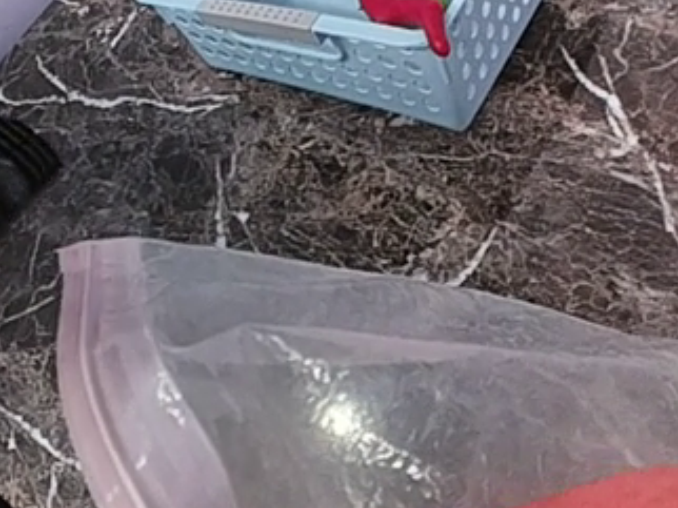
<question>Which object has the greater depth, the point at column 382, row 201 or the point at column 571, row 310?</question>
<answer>The point at column 382, row 201.</answer>
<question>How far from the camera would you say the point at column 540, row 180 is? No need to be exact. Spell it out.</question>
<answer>Thirty-five centimetres.</answer>
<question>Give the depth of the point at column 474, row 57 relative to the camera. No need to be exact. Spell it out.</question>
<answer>Thirty-six centimetres.</answer>
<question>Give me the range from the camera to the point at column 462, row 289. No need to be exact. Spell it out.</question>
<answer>Thirty-one centimetres.</answer>
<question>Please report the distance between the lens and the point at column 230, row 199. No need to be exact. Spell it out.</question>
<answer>Forty-one centimetres.</answer>
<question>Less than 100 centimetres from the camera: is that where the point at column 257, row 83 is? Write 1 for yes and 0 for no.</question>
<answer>1</answer>
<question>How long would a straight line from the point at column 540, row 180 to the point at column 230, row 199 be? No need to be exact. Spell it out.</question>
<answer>Seventeen centimetres.</answer>
